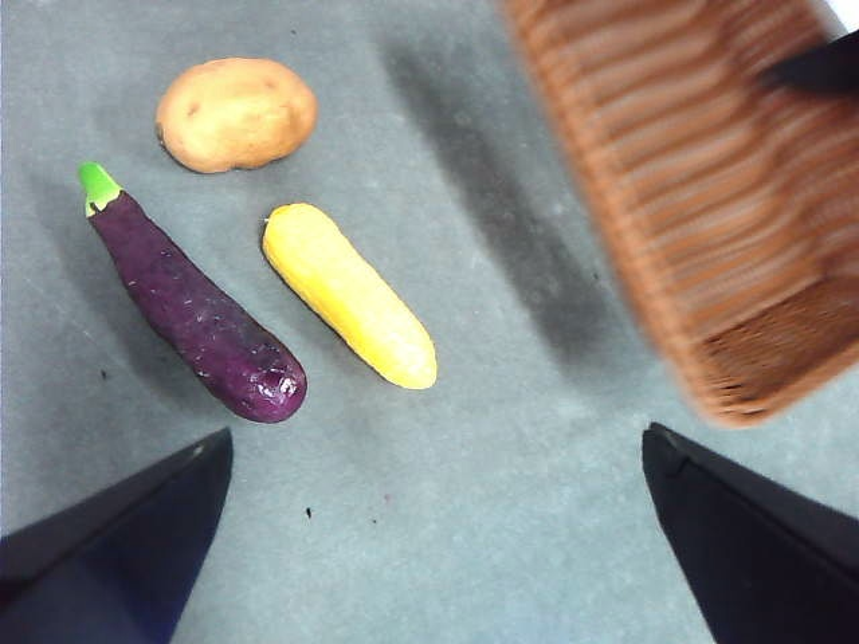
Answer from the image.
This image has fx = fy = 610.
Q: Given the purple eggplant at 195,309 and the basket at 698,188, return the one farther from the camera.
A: the basket
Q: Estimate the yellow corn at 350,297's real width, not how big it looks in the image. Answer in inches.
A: 1.6 in
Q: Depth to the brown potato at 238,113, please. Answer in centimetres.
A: 35.0 cm
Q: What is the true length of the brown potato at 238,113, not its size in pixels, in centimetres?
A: 9.4 cm
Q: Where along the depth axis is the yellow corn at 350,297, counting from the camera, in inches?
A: 13.4 in
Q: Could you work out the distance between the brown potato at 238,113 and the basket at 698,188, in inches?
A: 11.1 in
